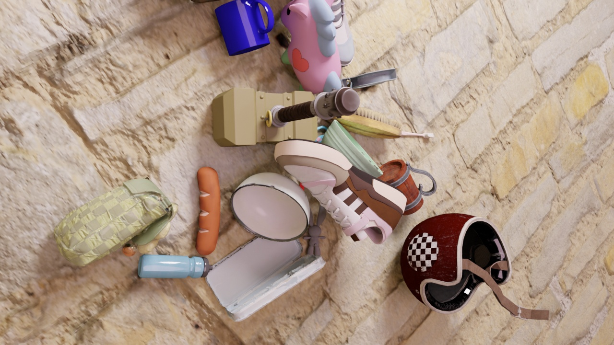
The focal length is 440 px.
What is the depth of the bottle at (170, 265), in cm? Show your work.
Opposite edges: (138, 266), (210, 266)
True size across the line of sight ≈ 13.1 cm
Size in pixels = 210 - 138 = 72 px
Distance from the camera = focal length * true size / size in pixels = 440 * 13.1 / 72 = 80.1 cm
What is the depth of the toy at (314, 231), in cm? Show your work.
Opposite edges: (320, 205), (310, 254)
True size across the line of sight ≈ 10.7 cm
Size in pixels = sqrt((320 - 310)^2 + (254 - 205)^2) = 50 px
Distance from the camera = focal length * true size / size in pixels = 440 * 10.7 / 50 = 94.2 cm
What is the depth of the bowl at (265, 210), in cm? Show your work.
Opposite edges: (230, 206), (309, 206)
True size across the line of sight ≈ 15.0 cm
Size in pixels = 309 - 230 = 79 px
Distance from the camera = focal length * true size / size in pixels = 440 * 15.0 / 79 = 83.5 cm
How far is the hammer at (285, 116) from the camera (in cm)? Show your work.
Opposite edges: (211, 110), (357, 109)
True size across the line of sight ≈ 24.4 cm
Size in pixels = sqrt((357 - 211)^2 + (110 - 109)^2) = 146 px
Distance from the camera = focal length * true size / size in pixels = 440 * 24.4 / 146 = 73.5 cm
